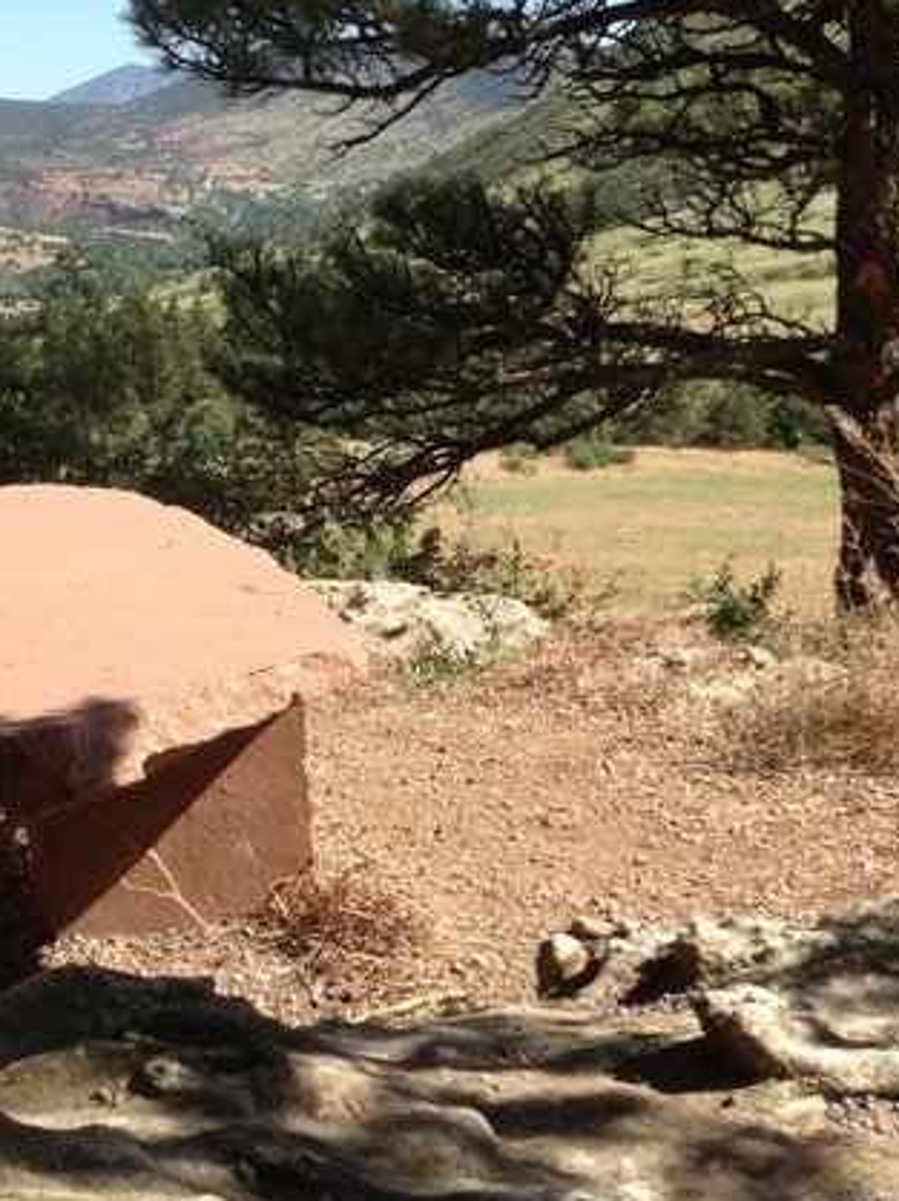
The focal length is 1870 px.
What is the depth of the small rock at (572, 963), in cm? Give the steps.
Edges: (534, 961), (602, 961)
Physical size ≈ 10.3 cm
Apparent size = 602 - 534 = 68 px
Distance = focal length · physical size / apparent size = 1870 · 10.3 / 68 = 283.2 cm
